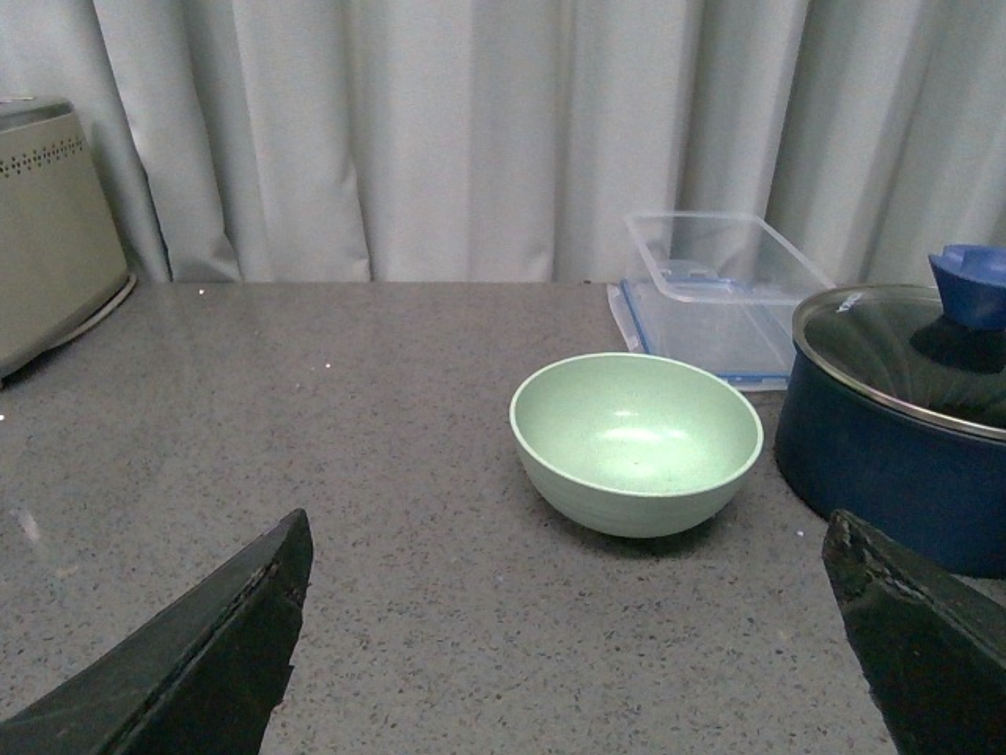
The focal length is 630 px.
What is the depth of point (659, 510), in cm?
30.1
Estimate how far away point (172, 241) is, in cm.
64.4
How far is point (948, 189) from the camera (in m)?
0.620
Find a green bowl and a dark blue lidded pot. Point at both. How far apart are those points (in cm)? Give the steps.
Green bowl: pixel (637, 442), depth ≈ 40.2 cm
Dark blue lidded pot: pixel (904, 427), depth ≈ 30.0 cm
Gap in the image plane ≈ 10.9 cm
Depth gap = 40.2 − 30.0 = 10.2 cm
Total distance = √(gap in the image plane² + depth gap²) = √(10.9² + 10.2²) = 14.9 cm
